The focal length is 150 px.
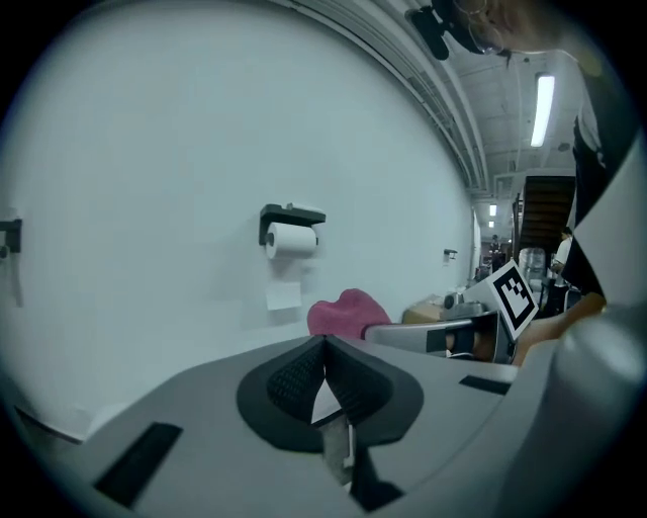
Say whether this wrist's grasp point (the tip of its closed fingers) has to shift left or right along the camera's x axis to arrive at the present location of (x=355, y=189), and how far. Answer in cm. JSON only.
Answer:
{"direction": "right", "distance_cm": 13.4}

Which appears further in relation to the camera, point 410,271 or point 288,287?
point 410,271

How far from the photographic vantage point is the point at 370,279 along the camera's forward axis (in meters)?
0.689

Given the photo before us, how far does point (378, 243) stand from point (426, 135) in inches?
55.42

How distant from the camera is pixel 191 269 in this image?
33.0 cm

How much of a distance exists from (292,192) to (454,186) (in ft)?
7.675

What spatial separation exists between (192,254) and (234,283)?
0.137m

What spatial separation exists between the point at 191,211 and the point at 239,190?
0.140 meters

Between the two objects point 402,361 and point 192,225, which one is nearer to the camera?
point 402,361

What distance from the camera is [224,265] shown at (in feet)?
1.236

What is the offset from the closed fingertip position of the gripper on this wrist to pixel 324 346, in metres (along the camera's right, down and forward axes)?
(-0.006, 0.009, -0.010)

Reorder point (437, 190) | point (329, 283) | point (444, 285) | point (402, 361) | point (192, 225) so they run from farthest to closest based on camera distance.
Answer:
point (444, 285)
point (437, 190)
point (329, 283)
point (192, 225)
point (402, 361)

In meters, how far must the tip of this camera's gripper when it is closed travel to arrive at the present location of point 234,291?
0.383

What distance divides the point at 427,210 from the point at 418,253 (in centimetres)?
37.2

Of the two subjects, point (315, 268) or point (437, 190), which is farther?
point (437, 190)

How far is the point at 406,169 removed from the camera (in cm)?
83.9

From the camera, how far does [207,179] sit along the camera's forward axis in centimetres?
33.0

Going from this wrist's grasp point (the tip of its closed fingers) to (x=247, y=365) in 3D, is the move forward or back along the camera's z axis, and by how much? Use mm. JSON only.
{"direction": "back", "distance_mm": 47}

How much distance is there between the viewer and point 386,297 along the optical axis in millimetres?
775

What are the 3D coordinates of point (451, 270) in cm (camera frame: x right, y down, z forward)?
(156.7, 14.6, 152.5)

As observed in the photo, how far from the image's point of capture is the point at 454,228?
1544mm

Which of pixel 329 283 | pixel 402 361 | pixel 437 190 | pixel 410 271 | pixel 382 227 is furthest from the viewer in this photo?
pixel 437 190

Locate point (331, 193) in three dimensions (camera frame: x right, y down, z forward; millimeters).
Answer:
(36, -240, 542)

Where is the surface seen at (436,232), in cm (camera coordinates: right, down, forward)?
(99.5, -22.9, 114.0)

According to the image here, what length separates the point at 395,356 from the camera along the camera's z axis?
0.070m

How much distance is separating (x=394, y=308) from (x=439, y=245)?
2.786ft

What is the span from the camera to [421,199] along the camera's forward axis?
0.953 metres
